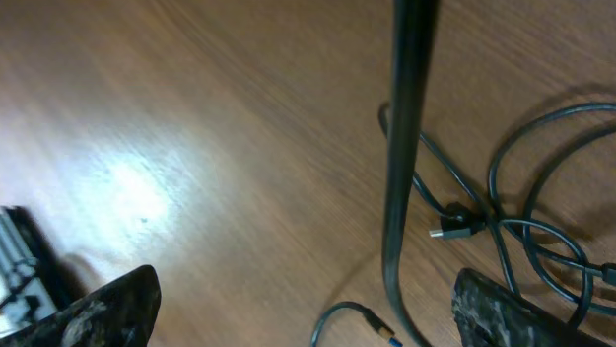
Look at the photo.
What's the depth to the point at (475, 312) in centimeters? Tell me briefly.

The camera is separated from the point at (475, 312) by 8.9 cm.

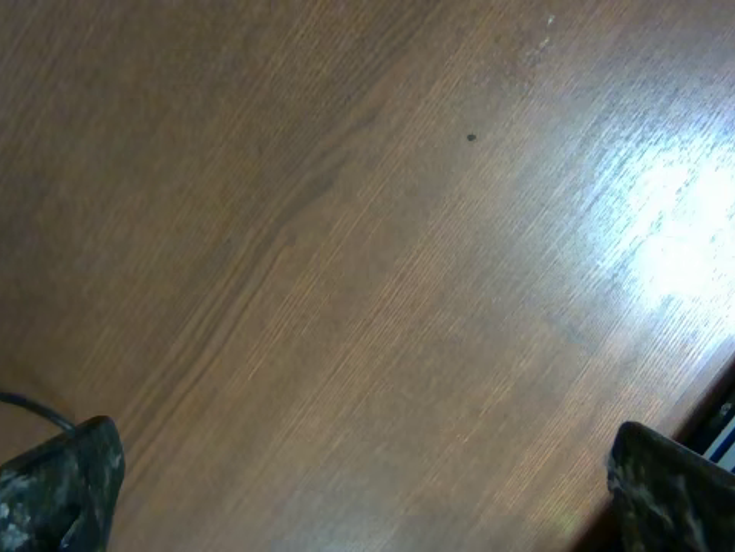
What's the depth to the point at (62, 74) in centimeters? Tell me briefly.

The camera is separated from the point at (62, 74) by 29.8 cm.

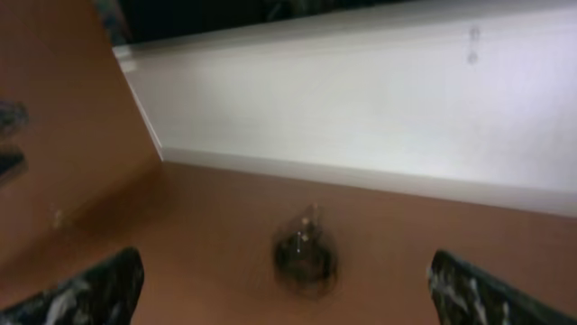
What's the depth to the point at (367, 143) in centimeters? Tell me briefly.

The camera is separated from the point at (367, 143) by 74.2 cm.

